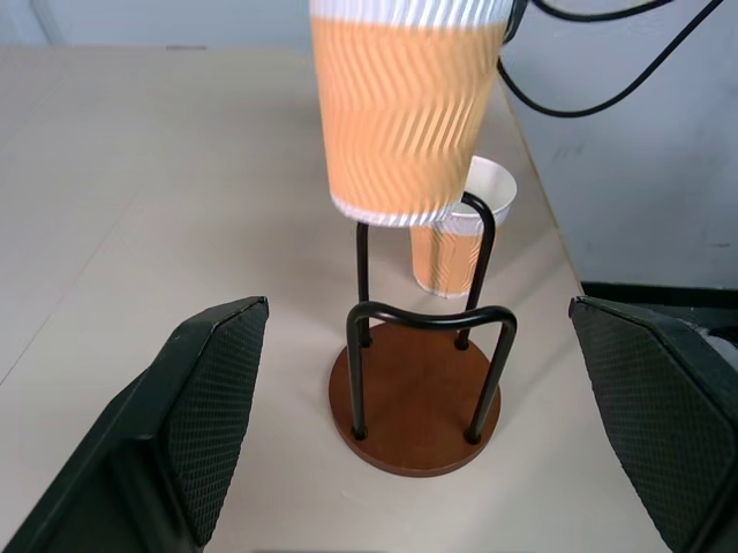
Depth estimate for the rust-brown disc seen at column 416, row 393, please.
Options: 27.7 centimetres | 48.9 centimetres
27.7 centimetres

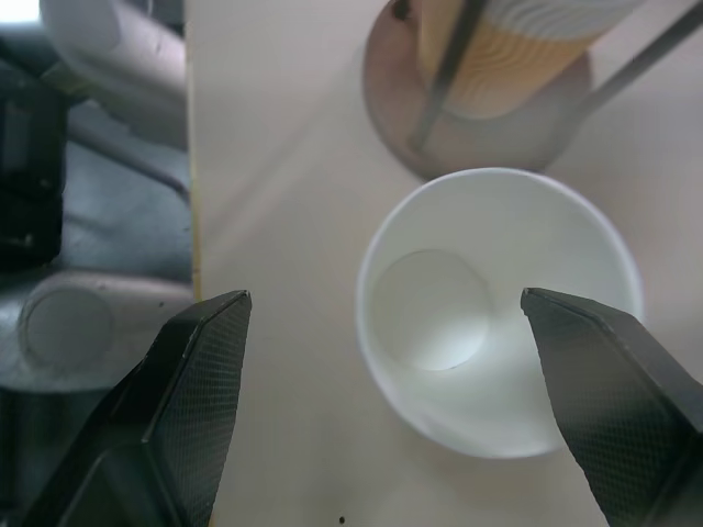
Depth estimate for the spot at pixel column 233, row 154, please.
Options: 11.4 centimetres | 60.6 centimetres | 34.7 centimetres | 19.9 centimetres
19.9 centimetres

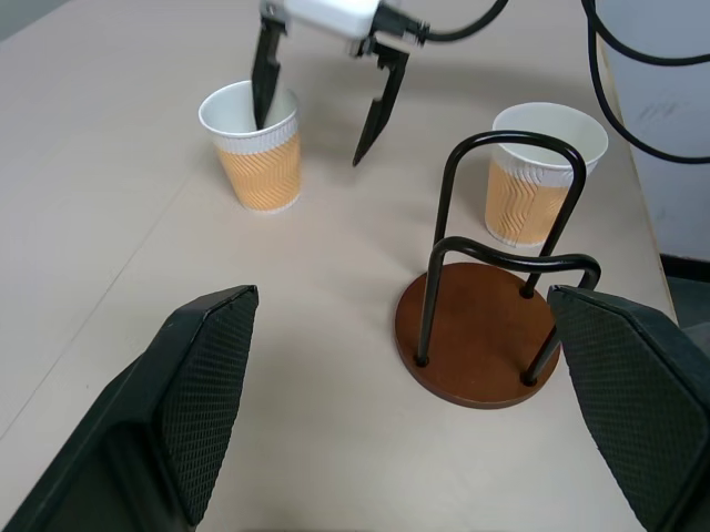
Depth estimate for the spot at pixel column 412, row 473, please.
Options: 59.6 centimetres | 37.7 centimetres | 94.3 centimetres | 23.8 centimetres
23.8 centimetres

